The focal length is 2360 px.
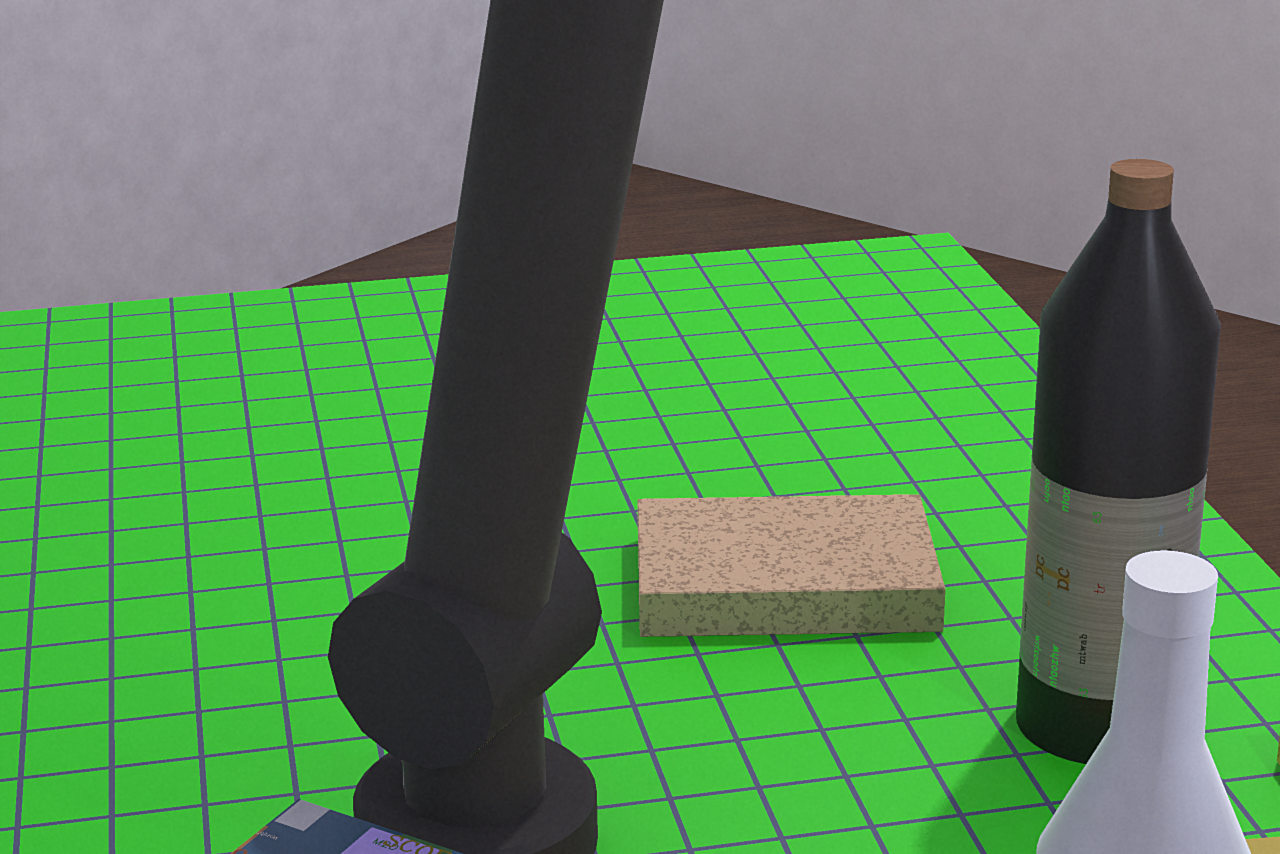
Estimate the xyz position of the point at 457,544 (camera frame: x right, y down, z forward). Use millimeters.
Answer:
(-82, 52, 1055)

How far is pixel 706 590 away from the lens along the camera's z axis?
134.8 cm

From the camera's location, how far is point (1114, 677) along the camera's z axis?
1.21 m

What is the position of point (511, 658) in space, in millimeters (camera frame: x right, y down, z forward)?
(-58, 105, 1073)

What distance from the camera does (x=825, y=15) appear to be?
4304mm

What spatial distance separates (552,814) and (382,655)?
4.79 inches

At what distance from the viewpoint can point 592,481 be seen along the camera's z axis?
1547mm

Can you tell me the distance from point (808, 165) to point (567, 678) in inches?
126.35

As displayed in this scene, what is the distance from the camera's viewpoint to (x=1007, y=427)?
1616mm

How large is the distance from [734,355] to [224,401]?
0.37 metres

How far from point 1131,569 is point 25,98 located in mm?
3075

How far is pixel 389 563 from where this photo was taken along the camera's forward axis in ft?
4.74

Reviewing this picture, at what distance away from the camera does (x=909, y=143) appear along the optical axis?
168.37 inches

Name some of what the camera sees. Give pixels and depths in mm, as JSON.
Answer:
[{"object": "box", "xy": [787, 566], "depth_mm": 1373}]

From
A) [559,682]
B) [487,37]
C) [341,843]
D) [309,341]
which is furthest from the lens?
[309,341]

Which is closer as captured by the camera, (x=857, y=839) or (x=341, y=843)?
(x=341, y=843)

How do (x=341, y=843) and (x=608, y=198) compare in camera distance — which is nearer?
(x=608, y=198)

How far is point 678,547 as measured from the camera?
4.583 ft
